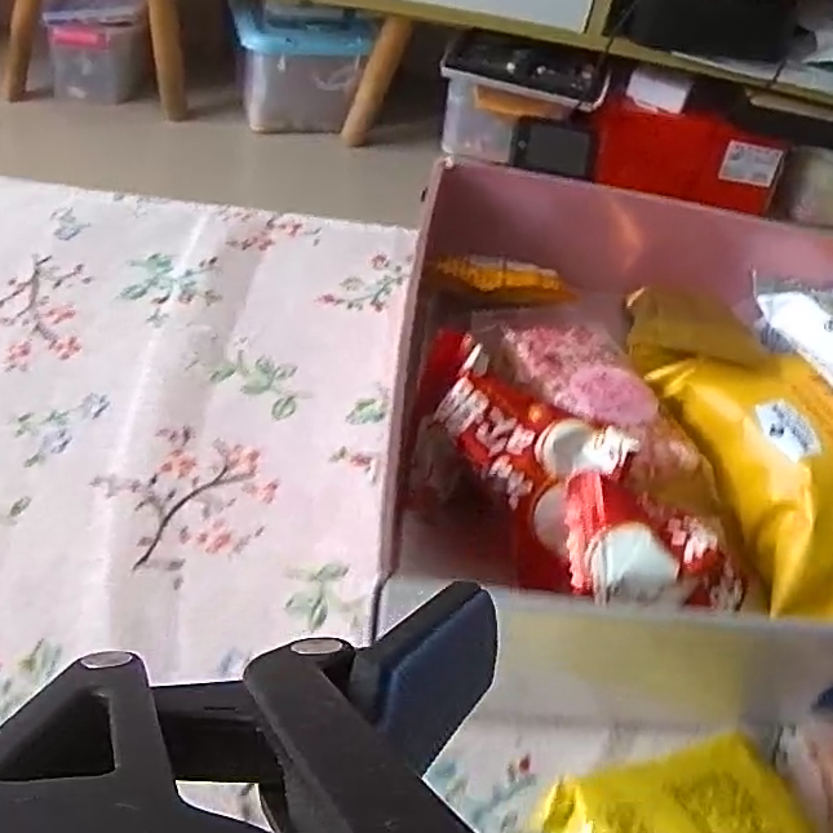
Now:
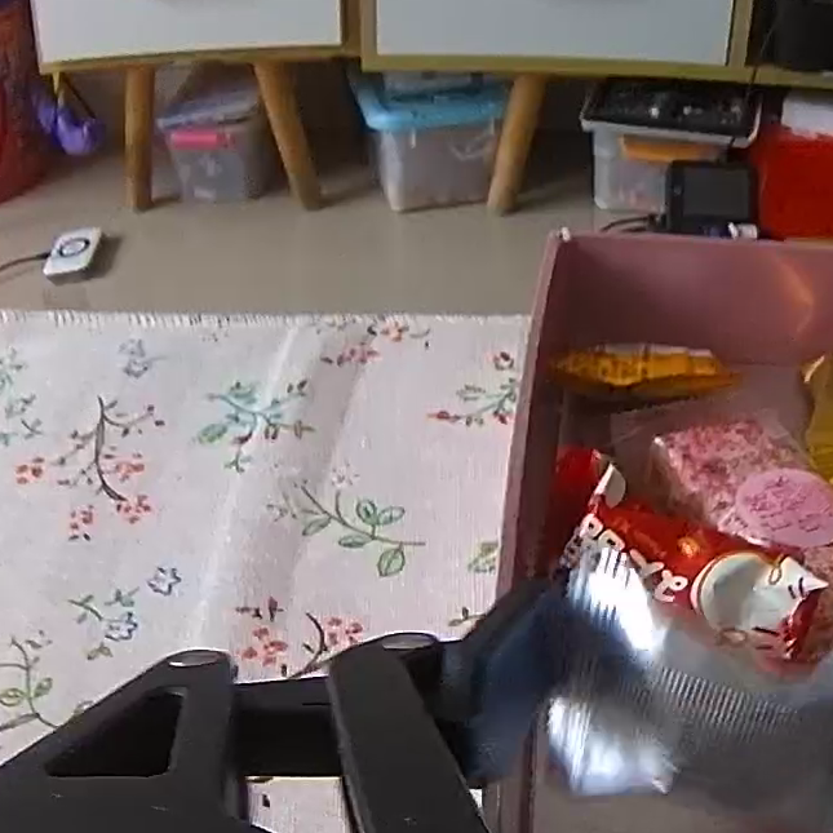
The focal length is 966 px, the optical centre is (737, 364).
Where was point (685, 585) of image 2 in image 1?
[531, 440]
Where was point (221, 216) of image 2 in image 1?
[89, 115]
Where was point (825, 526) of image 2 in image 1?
[637, 410]
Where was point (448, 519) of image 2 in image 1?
[332, 379]
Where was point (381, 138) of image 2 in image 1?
[252, 59]
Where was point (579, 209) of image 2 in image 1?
[425, 151]
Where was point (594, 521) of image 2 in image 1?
[465, 385]
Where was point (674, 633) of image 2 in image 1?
[519, 461]
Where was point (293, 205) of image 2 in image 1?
[159, 114]
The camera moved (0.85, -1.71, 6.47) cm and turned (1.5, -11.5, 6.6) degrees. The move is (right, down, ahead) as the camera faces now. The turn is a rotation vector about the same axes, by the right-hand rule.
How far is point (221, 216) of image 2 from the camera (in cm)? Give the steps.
Match in image 1: (89, 115)
Lens distortion: too large to triangulate
Depth ~ 97.8 cm
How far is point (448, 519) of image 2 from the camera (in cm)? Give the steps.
Match in image 1: (332, 379)
Lens distortion: too large to triangulate
Depth ~ 24.7 cm
